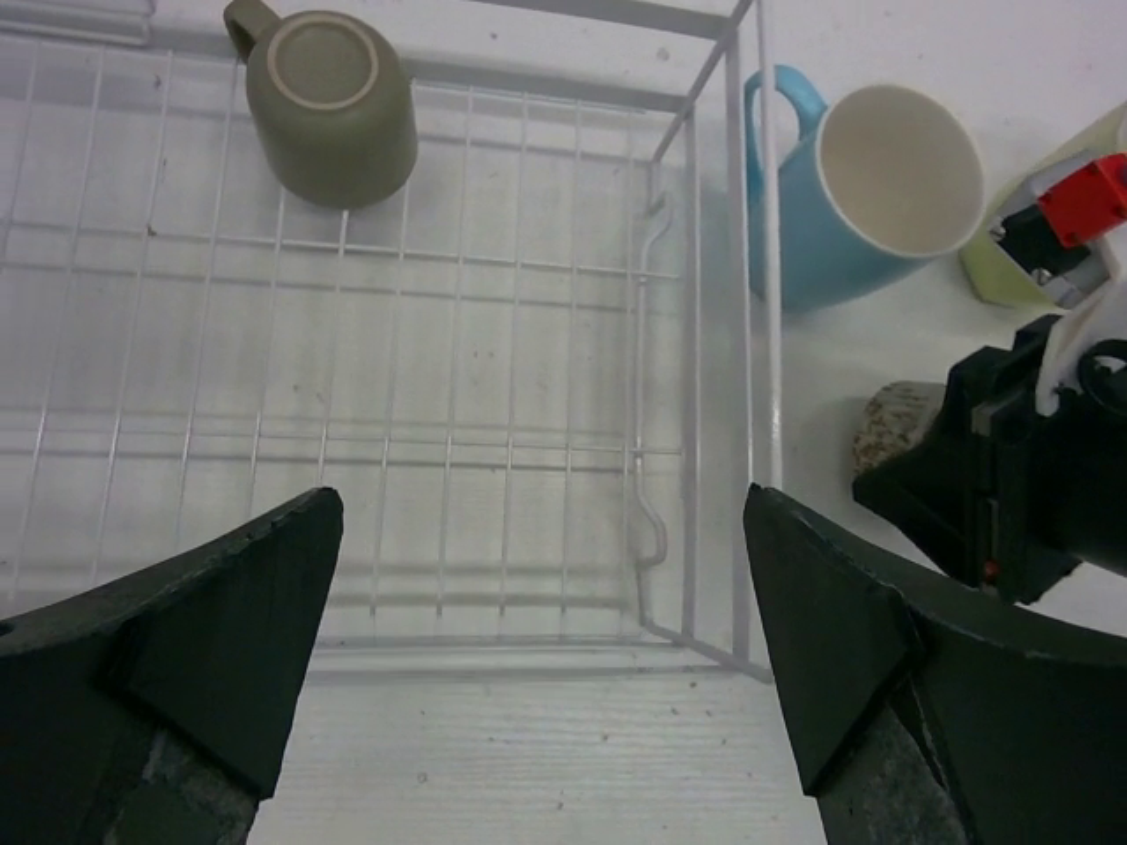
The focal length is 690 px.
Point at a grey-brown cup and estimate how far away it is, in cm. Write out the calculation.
Pixel: (326, 80)
Opposite edges: (253, 116), (404, 72)
Apparent span = sqrt((404 - 253)^2 + (116 - 72)^2) = 157 px
Actual span ≈ 5.9 cm
Depth = focal length * actual span / apparent span = 690 * 5.9 / 157 = 25.9 cm
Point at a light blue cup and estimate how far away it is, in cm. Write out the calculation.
Pixel: (883, 185)
Opposite edges: (879, 85), (884, 284)
Apparent span = sqrt((884 - 879)^2 + (284 - 85)^2) = 199 px
Actual span ≈ 8.6 cm
Depth = focal length * actual span / apparent span = 690 * 8.6 / 199 = 29.8 cm
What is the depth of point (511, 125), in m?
0.373
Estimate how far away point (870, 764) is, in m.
0.079
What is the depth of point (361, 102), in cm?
25.4
